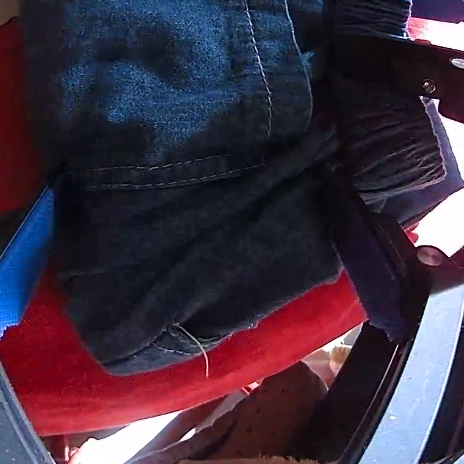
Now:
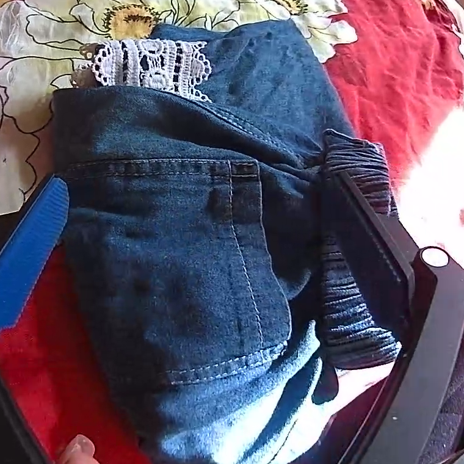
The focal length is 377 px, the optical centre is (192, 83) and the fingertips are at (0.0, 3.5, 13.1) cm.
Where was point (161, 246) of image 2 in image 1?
out of view
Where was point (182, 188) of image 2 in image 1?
out of view
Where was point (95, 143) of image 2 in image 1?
out of view
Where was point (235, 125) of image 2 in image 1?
out of view
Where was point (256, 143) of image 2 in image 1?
out of view
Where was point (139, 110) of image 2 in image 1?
out of view
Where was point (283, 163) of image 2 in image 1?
out of view
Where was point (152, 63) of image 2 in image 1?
out of view
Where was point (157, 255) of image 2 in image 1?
[138, 8]
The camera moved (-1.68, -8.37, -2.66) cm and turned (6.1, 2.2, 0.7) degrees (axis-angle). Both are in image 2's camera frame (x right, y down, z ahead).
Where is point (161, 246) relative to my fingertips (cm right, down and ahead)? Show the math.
Match in image 1: out of view, so can't triangulate
Estimated depth ≈ 14.6 cm
Right of the camera ≈ -1.3 cm
Down from the camera ≈ 6.8 cm
From the fingertips = (right, down, depth) - fingertips = (-1.3, 6.8, 14.6) - (0.0, 3.5, 13.1) = (-1.3, 3.3, 1.5) cm
Between the fingers? no
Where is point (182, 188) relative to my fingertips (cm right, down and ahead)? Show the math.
Match in image 1: out of view, so can't triangulate
Estimated depth ≈ 15.9 cm
Right of the camera ≈ -0.5 cm
Down from the camera ≈ 4.6 cm
From the fingertips = (right, down, depth) - fingertips = (-0.5, 4.6, 15.9) - (0.0, 3.5, 13.1) = (-0.5, 1.1, 2.8) cm
Between the fingers? no
